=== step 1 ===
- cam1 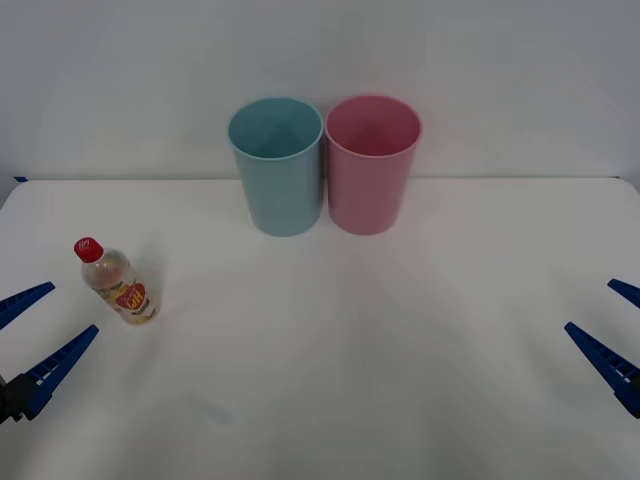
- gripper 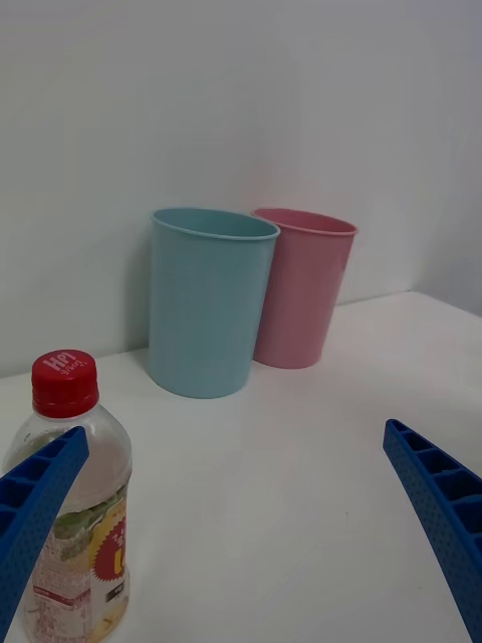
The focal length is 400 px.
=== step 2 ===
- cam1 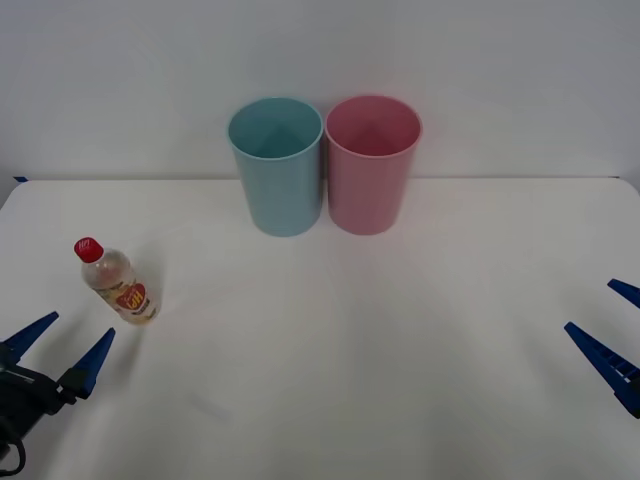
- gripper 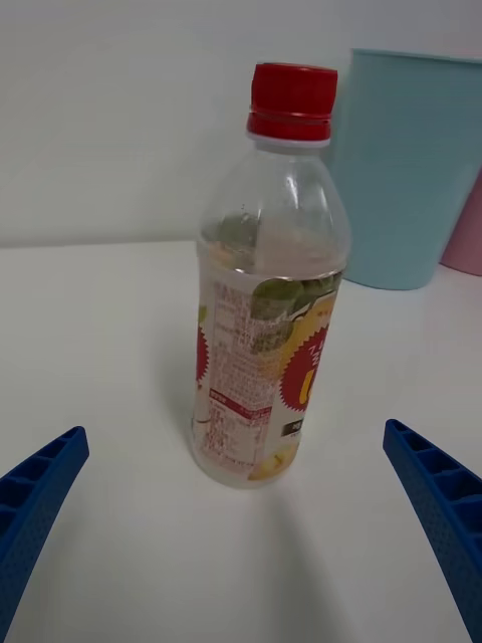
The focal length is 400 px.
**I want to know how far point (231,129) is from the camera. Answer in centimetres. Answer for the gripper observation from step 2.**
46.3cm.

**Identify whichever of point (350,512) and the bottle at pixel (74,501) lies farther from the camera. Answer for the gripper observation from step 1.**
Point (350,512).

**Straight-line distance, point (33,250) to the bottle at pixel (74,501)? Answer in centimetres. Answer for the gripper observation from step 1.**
37.2cm.

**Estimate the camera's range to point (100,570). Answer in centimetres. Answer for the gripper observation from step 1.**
23.7cm.

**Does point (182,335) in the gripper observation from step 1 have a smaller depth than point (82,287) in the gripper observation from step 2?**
No.

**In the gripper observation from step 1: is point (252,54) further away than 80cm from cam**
No.

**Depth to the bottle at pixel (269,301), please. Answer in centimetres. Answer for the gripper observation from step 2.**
15.9cm.

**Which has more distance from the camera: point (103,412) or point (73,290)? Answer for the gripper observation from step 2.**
Point (73,290).

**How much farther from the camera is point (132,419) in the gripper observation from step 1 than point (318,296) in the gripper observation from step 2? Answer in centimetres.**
31.9cm.

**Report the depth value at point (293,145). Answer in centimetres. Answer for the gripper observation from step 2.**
14.2cm.

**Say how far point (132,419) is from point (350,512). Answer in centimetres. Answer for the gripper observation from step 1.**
27.0cm.

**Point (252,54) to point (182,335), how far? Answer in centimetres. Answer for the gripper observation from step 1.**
39.1cm.

